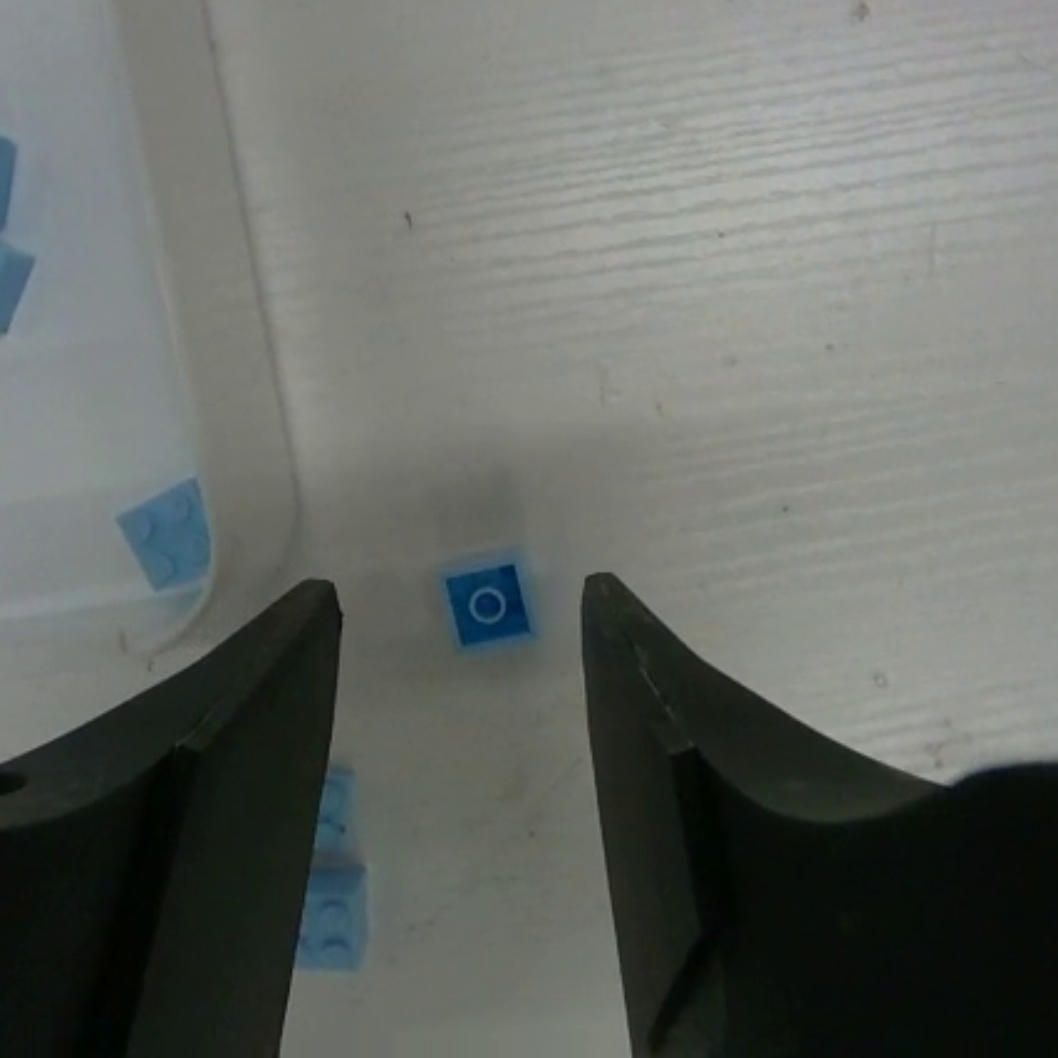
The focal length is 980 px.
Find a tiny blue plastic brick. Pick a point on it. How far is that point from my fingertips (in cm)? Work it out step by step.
Where the fingertips would meet: at (458, 597), depth ≈ 14.9 cm
Tiny blue plastic brick: at (330, 945), depth ≈ 18.9 cm
Forward = object depth − fingertip depth = 18.9 − 14.9 = 4.0 cm
Right of the fingertips ≈ -2.6 cm
Down from the fingertips ≈ 7.3 cm
Straight-line distance = √(forward² + right² + down²) = √(4.0² + (-2.6)² + 7.3²) = 8.7 cm
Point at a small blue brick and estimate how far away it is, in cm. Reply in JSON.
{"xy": [343, 841], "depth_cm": 19.4}
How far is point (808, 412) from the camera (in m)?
0.178
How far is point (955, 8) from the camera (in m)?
0.168
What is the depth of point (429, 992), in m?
0.197
